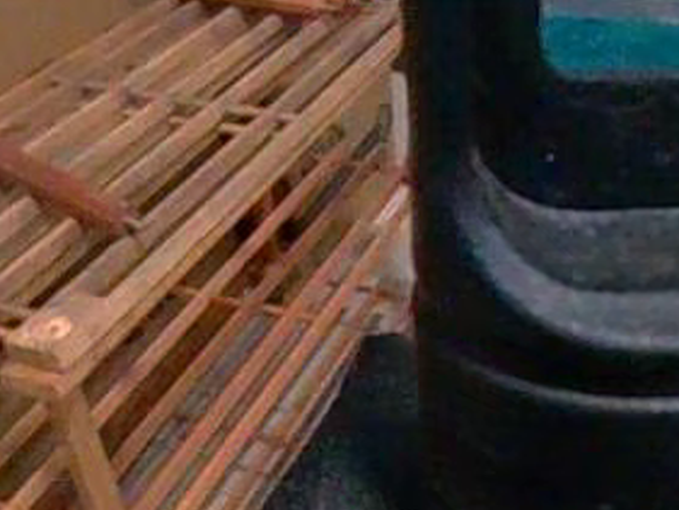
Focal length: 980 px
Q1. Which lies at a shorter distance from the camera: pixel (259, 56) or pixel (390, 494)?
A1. Pixel (390, 494)

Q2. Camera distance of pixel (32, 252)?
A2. 25.8 inches

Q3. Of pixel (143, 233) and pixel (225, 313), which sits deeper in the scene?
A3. Pixel (225, 313)

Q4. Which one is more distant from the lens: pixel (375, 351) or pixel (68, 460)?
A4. Pixel (68, 460)

